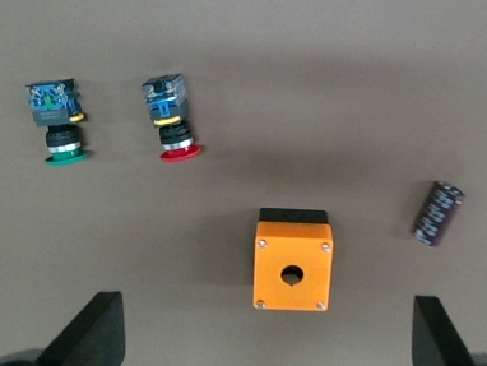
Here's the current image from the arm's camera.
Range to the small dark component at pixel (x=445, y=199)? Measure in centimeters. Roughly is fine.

49cm

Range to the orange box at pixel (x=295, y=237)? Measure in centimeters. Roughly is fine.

46cm

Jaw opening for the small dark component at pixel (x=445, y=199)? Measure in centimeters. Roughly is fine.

3cm

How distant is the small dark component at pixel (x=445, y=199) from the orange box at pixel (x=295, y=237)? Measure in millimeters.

155mm

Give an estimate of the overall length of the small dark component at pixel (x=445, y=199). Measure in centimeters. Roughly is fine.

7cm

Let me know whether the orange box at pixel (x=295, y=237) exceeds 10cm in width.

nope

